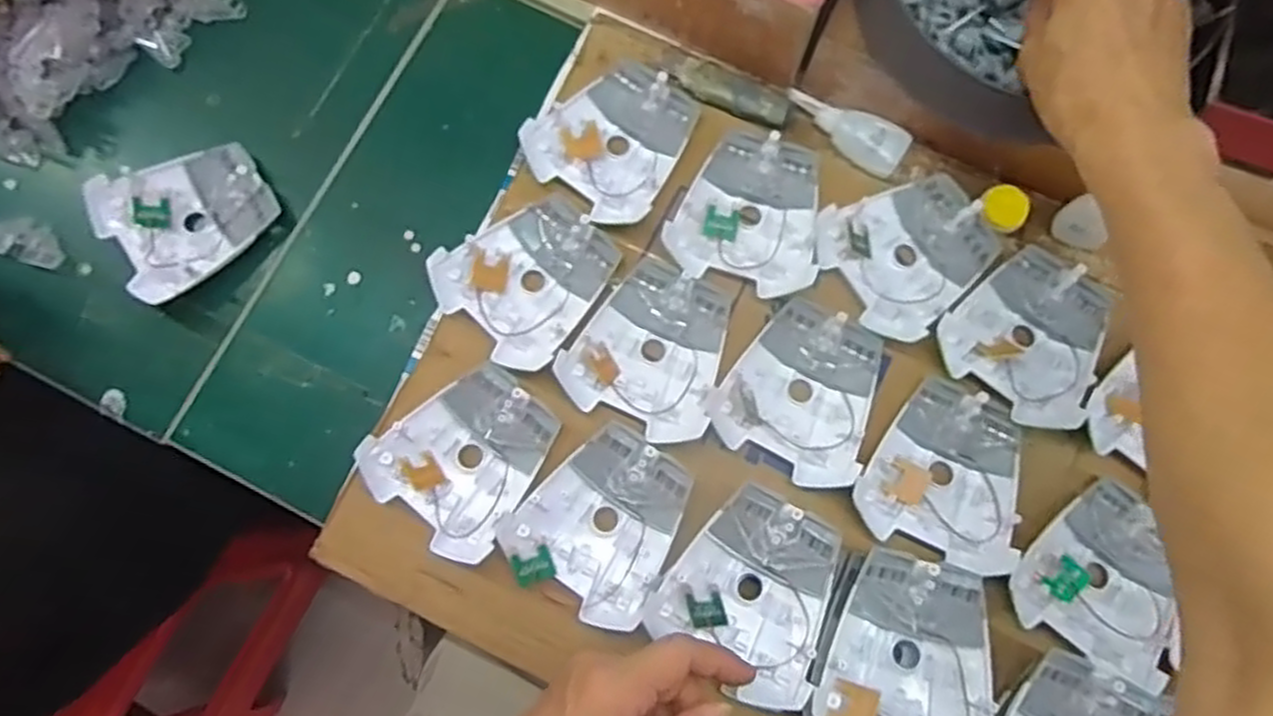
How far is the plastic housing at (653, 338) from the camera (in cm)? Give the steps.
Opposite edges: (659, 259), (583, 412)
Real size ≈ 11.2 cm
Size in the image = √((659 − 583)² + (412 − 259)²) = 171 px
Focal length ≈ 770 px
Distance from the camera = focal length × real size / size in the image = 770 × 11.2 / 171 = 50.4 cm
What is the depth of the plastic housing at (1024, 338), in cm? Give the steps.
Opposite edges: (942, 317), (1085, 422)
Real size ≈ 11.5 cm
Size in the image = √((1085 − 942)² + (422 − 317)²) = 177 px
Distance from the camera = focal length × real size / size in the image = 770 × 11.5 / 177 = 50.0 cm
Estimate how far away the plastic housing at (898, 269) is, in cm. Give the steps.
Opposite edges: (828, 206), (928, 335)
Real size ≈ 10.9 cm
Size in the image = √((928 − 828)² + (335 − 206)²) = 163 px
Distance from the camera = focal length × real size / size in the image = 770 × 10.9 / 163 = 51.5 cm
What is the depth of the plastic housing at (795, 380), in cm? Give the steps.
Opposite edges: (873, 334), (792, 482)
Real size ≈ 10.9 cm
Size in the image = √((873 − 792)² + (482 − 334)²) = 169 px
Distance from the camera = focal length × real size / size in the image = 770 × 10.9 / 169 = 49.7 cm
